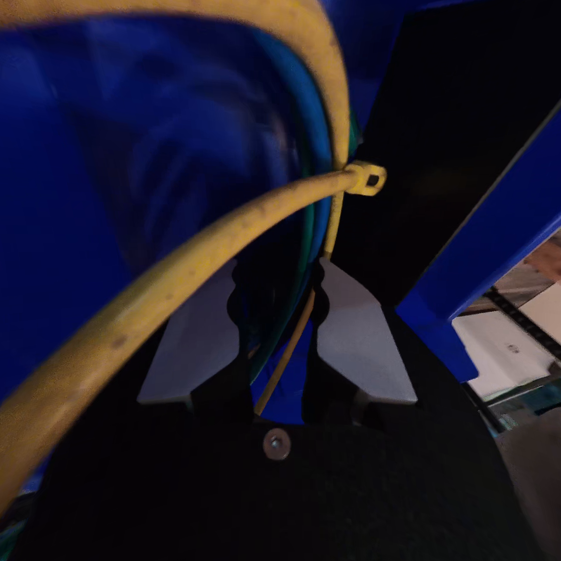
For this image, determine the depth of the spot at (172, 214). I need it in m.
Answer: about 0.128 m
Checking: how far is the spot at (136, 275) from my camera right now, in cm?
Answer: about 14.9 cm
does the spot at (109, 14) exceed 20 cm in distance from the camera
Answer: nope
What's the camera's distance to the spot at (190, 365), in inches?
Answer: about 2.7 in
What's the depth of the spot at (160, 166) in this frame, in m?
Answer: about 0.111 m
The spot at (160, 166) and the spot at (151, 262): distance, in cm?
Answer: about 6.0 cm
